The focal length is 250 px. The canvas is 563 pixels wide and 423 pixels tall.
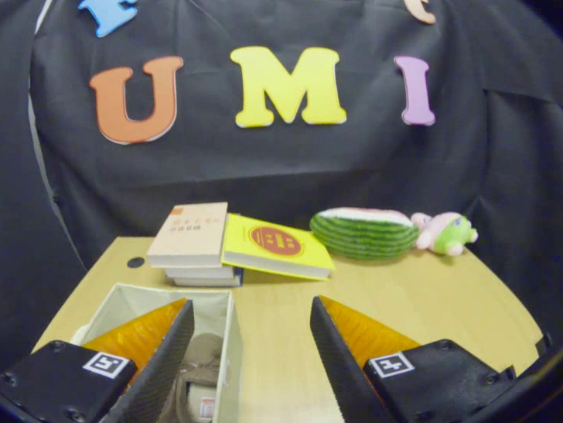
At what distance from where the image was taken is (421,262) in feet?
2.137

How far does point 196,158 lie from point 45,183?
0.631 m

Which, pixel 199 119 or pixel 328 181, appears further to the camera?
pixel 328 181

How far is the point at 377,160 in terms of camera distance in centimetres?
85.7

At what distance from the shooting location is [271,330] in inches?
17.61

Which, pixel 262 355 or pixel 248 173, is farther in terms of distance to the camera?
pixel 248 173

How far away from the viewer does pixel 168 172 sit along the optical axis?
0.781m

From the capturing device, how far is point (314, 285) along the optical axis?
583 mm

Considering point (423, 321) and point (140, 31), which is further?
point (140, 31)

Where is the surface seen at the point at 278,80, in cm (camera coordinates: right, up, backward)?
(0.3, 48.2, -71.6)

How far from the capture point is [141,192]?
79.0cm

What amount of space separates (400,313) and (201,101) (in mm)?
866

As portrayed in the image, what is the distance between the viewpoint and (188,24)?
584 mm

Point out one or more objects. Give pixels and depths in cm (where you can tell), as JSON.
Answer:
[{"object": "beige-covered book", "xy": [190, 234], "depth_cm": 60.0}, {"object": "red round emblem", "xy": [277, 245], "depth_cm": 61.4}, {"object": "green-striped watermelon-slice plush", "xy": [364, 232], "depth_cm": 61.5}, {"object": "light wooden desk", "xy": [422, 308], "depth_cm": 47.4}, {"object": "pale fabric storage box", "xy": [226, 372]}]

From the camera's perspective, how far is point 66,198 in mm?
743

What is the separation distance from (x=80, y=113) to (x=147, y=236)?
0.606m

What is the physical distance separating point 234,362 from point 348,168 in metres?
0.759

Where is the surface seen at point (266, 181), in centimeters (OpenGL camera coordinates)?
(-4.9, 11.3, -83.6)
